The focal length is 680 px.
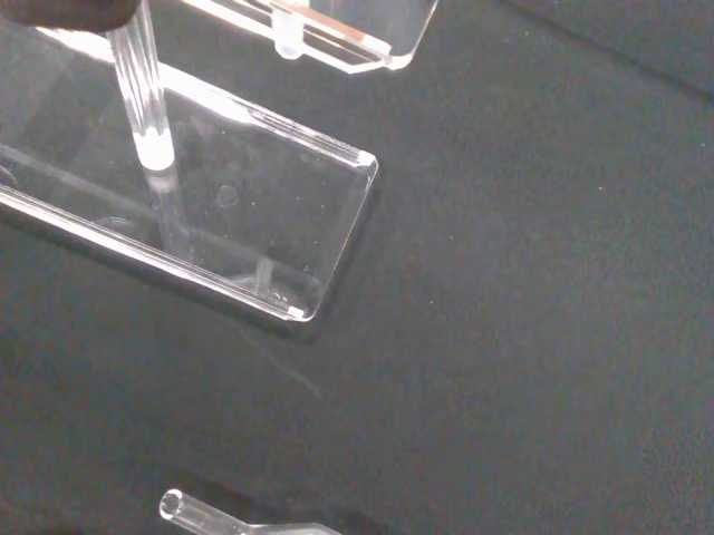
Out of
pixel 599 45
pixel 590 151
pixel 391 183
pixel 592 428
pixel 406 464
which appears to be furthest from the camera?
pixel 599 45

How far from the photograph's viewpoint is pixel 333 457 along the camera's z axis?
0.988 ft

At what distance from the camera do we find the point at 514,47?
399 millimetres

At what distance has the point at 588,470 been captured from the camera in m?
0.320

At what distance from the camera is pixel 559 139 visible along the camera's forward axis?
0.382 m

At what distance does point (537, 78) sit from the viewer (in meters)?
0.394

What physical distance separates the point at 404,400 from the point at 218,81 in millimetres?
189

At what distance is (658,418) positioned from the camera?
1.100 feet

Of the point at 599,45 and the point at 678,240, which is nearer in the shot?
the point at 678,240

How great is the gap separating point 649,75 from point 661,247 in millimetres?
113

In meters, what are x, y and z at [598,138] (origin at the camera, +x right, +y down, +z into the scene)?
(0.134, -0.074, 0.387)

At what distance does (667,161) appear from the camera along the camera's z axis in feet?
1.282

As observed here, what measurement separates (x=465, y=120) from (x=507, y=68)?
0.046 metres

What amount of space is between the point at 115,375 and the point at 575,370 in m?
0.215

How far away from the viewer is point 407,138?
0.365m

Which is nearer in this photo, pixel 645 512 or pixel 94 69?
pixel 645 512

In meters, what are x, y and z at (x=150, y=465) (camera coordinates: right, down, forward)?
(-0.088, 0.082, 0.287)

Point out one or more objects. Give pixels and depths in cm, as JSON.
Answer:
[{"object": "post", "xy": [145, 100], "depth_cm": 28.2}]
